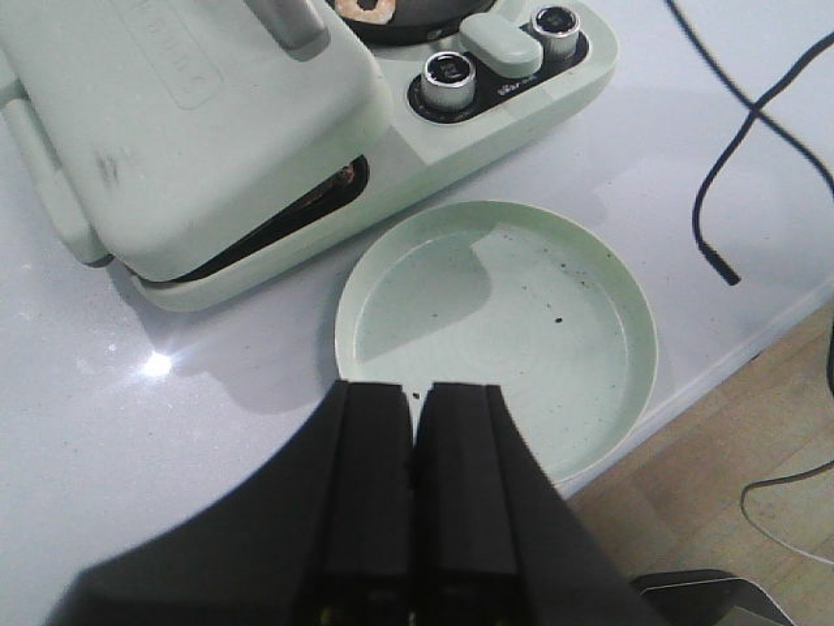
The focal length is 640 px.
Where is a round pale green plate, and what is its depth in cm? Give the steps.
Position in the image: (502, 294)
Opposite edges: (361, 258), (649, 390)
Apparent span = √((649 - 361)² + (390 - 258)²) = 317 px
True span ≈ 18.3 cm
Depth = focal length · true span / apparent span = 640 · 18.3 / 317 = 36.9 cm
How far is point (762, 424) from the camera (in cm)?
117.0
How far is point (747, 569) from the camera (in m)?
1.05
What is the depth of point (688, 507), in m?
1.10
